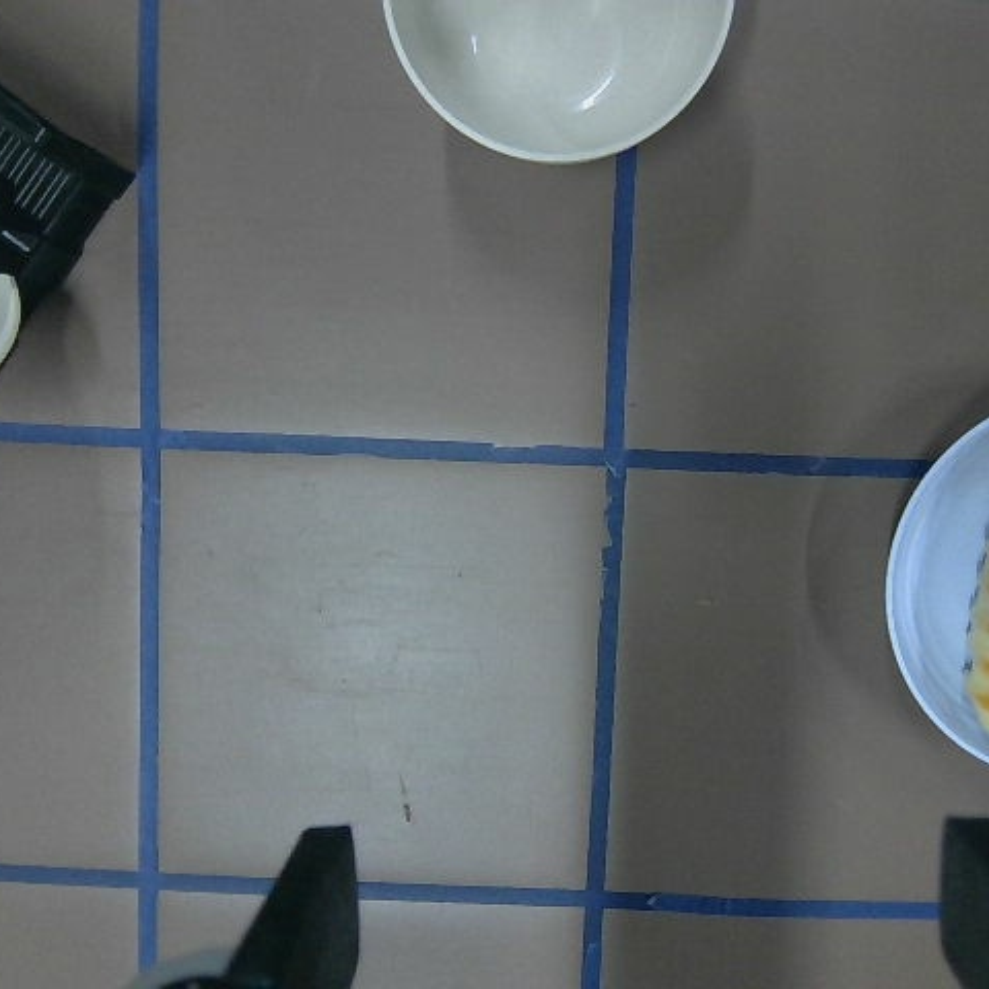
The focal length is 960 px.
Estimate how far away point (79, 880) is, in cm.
51.5
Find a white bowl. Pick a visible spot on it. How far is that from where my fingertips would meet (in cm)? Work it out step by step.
Where the fingertips would meet: pixel (642, 841), depth ≈ 16.0 cm
White bowl: pixel (547, 81), depth ≈ 46.5 cm
Ahead = object depth - fingertip depth = 46.5 - 16.0 = 30.5 cm
Right of the fingertips ≈ -2.3 cm
Down from the fingertips ≈ -26.0 cm
Total distance = √(ahead² + right² + down²) = √(30.5² + (-2.3)² + (-26.0)²) = 40.1 cm
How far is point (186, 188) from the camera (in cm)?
47.6
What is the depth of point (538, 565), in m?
0.497
